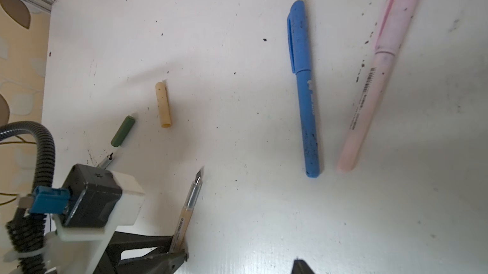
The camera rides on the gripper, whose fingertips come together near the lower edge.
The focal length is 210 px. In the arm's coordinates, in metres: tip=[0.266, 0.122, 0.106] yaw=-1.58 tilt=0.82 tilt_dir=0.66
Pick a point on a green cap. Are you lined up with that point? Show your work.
Green cap: pixel (123, 131)
Where the gripper would land if lowered straight down: (296, 232)
Gap right in the image ≈ -0.257 m
Gap up in the image ≈ 0.111 m
Image right, in the arm's axes = (cos(yaw), sin(yaw)) = (cos(-1.58), sin(-1.58)) = (-0.009, -1.000)
Image up, in the arm's axes = (-sin(yaw), cos(yaw)) = (1.000, -0.009)
Move = gap right · image right + gap up · image up = -0.257 · (-0.009, -1.000) + 0.111 · (1.000, -0.009) = (0.113, 0.256) m
Goal = tip + move = (0.266, 0.122) + (0.113, 0.256) = (0.379, 0.378) m
Distance to move = √(0.113² + 0.256²) = 0.280 m
Lined up (within 0.02 m)? 0.280 ≥ 0.02, so no
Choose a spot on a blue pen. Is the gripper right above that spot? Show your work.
Blue pen: pixel (303, 88)
Where the gripper would land if lowered straight down: (296, 232)
Gap right in the image ≈ 0.014 m
Gap up in the image ≈ 0.107 m
Image right, in the arm's axes = (cos(yaw), sin(yaw)) = (cos(-1.58), sin(-1.58)) = (-0.009, -1.000)
Image up, in the arm's axes = (-sin(yaw), cos(yaw)) = (1.000, -0.009)
Move = gap right · image right + gap up · image up = 0.014 · (-0.009, -1.000) + 0.107 · (1.000, -0.009) = (0.107, -0.015) m
Goal = tip + move = (0.266, 0.122) + (0.107, -0.015) = (0.373, 0.107) m
Distance to move = √(0.107² + (-0.015)²) = 0.108 m
Lined up (within 0.02 m)? 0.108 ≥ 0.02, so no
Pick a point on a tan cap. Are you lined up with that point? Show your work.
Tan cap: pixel (163, 105)
Where the gripper would land if lowered straight down: (296, 232)
Gap right in the image ≈ -0.162 m
Gap up in the image ≈ 0.131 m
Image right, in the arm's axes = (cos(yaw), sin(yaw)) = (cos(-1.58), sin(-1.58)) = (-0.009, -1.000)
Image up, in the arm's axes = (-sin(yaw), cos(yaw)) = (1.000, -0.009)
Move = gap right · image right + gap up · image up = -0.162 · (-0.009, -1.000) + 0.131 · (1.000, -0.009) = (0.132, 0.161) m
Goal = tip + move = (0.266, 0.122) + (0.132, 0.161) = (0.398, 0.283) m
Distance to move = √(0.132² + 0.161²) = 0.208 m
Lined up (within 0.02 m)? 0.208 ≥ 0.02, so no
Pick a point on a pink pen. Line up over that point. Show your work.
Pink pen: pixel (378, 72)
Where the gripper would land if lowered straight down: (296, 232)
Gap right in the image ≈ 0.065 m
Gap up in the image ≈ 0.108 m
Image right, in the arm's axes = (cos(yaw), sin(yaw)) = (cos(-1.58), sin(-1.58)) = (-0.009, -1.000)
Image up, in the arm's axes = (-sin(yaw), cos(yaw)) = (1.000, -0.009)
Move = gap right · image right + gap up · image up = 0.065 · (-0.009, -1.000) + 0.108 · (1.000, -0.009) = (0.107, -0.066) m
Goal = tip + move = (0.266, 0.122) + (0.107, -0.066) = (0.373, 0.056) m
Distance to move = √(0.107² + (-0.066)²) = 0.126 m
Lined up before the move (within 0.02 m)? 0.126 ≥ 0.02, so no
